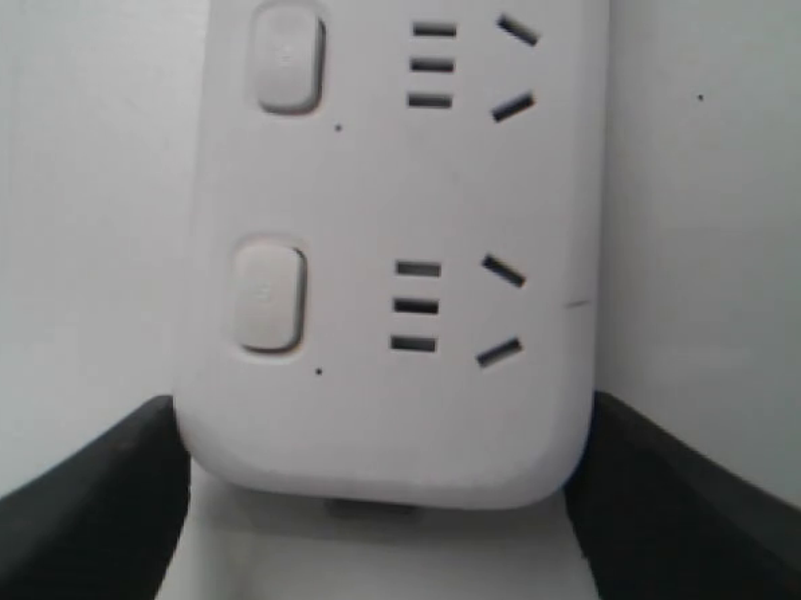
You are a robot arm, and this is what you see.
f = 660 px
Forward gap along the approach axis between gripper tips and the switch seen at column 289, row 32? [centimeters] Write numbers in words.
three centimetres

Find the gripper displacement, left-right and up-down in the camera view, that aligns it with the switch seen at column 289, row 32. [centimeters] Write numbers in words.
two centimetres to the left / seven centimetres up

